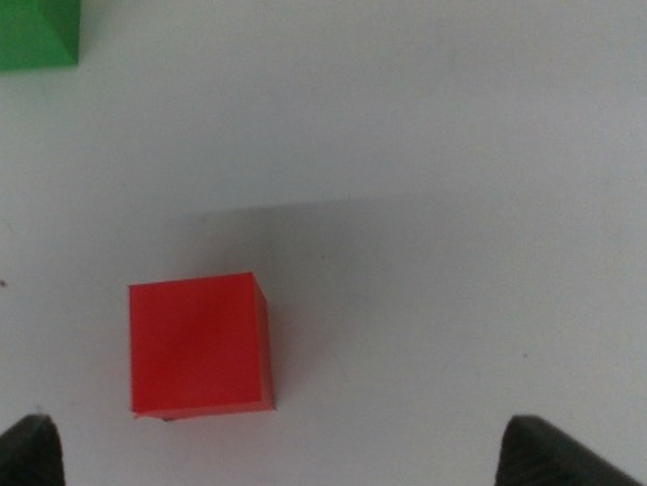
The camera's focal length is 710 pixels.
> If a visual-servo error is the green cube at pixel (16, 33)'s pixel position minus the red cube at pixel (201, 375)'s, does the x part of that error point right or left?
left
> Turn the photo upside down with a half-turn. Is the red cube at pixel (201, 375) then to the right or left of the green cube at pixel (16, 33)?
left
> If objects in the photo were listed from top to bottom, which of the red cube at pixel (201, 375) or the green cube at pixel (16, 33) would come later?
the red cube
